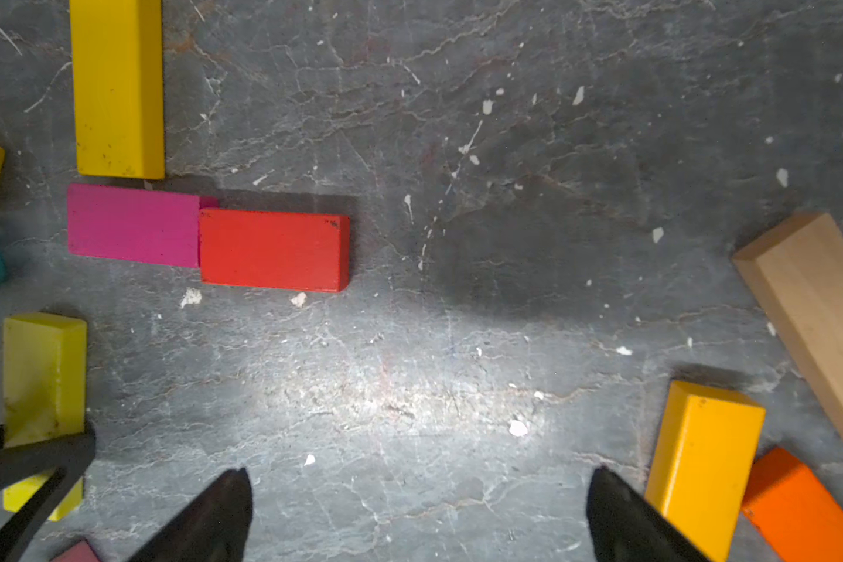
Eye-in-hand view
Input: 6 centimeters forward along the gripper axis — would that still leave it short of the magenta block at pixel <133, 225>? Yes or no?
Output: Yes.
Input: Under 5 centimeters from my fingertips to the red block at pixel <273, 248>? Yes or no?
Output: No.
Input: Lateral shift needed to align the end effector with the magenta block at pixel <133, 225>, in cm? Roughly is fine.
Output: left: 13
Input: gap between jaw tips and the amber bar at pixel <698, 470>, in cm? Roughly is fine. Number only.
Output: 13
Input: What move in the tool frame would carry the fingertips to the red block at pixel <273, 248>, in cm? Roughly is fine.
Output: left: 7, up: 2, forward: 8
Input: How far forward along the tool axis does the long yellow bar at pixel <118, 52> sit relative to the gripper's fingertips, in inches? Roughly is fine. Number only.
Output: 4
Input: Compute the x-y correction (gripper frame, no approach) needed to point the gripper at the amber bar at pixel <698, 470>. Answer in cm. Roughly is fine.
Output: right: 11, down: 5
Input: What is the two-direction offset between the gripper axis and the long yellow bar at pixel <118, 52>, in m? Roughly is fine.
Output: left: 0.13, up: 0.09
